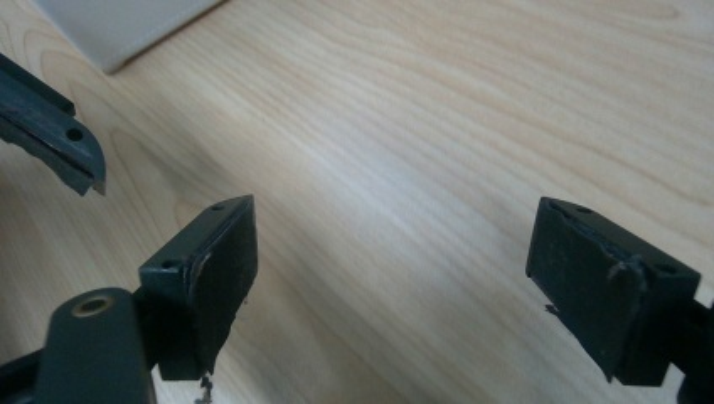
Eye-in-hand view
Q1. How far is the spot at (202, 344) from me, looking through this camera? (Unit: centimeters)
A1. 6.9 cm.

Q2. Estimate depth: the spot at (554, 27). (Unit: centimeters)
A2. 17.7 cm.

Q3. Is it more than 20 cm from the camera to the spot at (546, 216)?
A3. No.

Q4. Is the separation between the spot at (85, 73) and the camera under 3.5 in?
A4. No.

